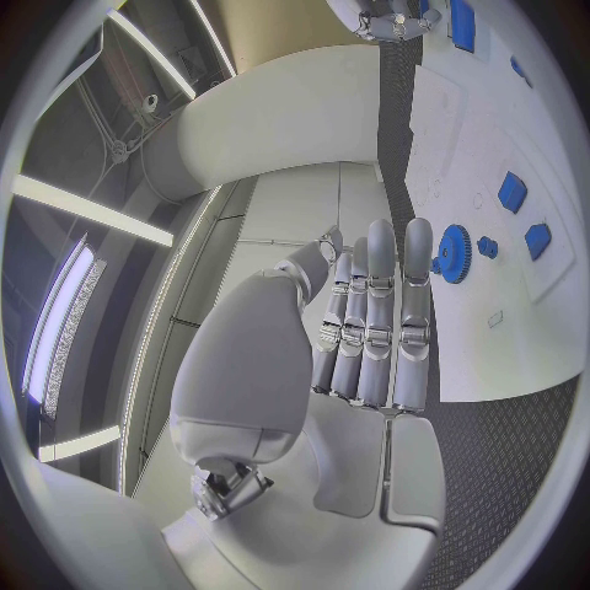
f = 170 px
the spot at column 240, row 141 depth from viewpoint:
100.4 centimeters
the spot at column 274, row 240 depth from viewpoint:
113.7 centimeters
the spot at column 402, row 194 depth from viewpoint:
35.3 centimeters
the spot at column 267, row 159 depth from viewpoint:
110.4 centimeters
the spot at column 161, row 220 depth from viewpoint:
146.3 centimeters
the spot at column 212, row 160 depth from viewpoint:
112.9 centimeters
